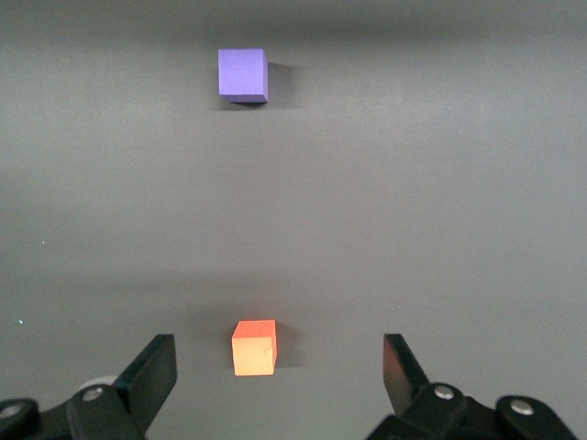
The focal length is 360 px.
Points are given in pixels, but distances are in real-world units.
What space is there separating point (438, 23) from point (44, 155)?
643 millimetres

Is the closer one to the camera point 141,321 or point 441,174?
point 441,174

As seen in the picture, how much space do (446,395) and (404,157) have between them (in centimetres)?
48.5

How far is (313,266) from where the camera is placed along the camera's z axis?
0.578m

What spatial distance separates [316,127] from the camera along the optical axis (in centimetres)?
54.5

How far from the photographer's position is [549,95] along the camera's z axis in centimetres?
52.6

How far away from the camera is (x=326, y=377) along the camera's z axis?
60.7cm

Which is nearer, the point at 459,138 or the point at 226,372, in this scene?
the point at 459,138

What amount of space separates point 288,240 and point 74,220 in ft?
1.160

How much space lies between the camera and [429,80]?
528 millimetres

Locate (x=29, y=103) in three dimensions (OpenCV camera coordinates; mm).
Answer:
(-418, -186, 552)

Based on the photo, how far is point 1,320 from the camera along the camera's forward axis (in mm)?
611

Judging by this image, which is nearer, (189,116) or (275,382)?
(189,116)

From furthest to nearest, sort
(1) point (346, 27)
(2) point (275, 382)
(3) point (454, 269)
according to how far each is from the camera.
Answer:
1. (2) point (275, 382)
2. (3) point (454, 269)
3. (1) point (346, 27)

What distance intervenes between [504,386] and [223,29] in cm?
73.7

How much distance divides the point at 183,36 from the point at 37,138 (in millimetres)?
287

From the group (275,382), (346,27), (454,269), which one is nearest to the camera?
(346,27)

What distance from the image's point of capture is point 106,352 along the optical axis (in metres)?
0.614

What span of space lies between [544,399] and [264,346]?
48.8 centimetres

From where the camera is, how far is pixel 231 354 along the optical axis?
60.6cm

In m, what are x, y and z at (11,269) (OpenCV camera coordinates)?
(-0.483, 0.081, 0.596)

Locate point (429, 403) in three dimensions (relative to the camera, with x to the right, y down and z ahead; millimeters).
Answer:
(38, 52, 101)

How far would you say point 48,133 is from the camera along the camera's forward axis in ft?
1.834
